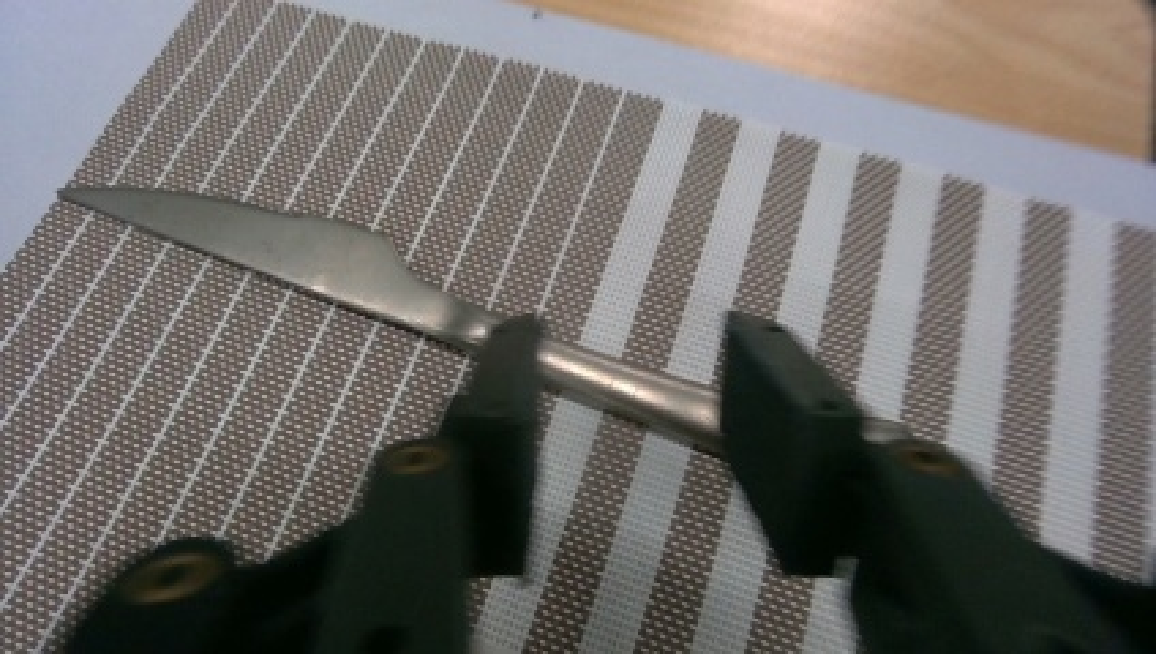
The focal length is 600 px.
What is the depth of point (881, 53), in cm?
17.8
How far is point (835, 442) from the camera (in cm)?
7.2
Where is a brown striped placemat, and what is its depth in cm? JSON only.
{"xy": [601, 208], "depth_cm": 16.0}
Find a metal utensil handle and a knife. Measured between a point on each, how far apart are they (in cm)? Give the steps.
Metal utensil handle: pixel (647, 396), depth ~ 14.1 cm
Knife: pixel (331, 257), depth ~ 15.5 cm
Difference across the image ~ 8.8 cm
Depth difference = 15.5 - 14.1 = 1.4 cm
Straight-line distance = sqrt(difference across the image**2 + depth difference**2) = sqrt(8.8**2 + 1.4**2) = 8.9 cm
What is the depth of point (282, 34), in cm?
18.0
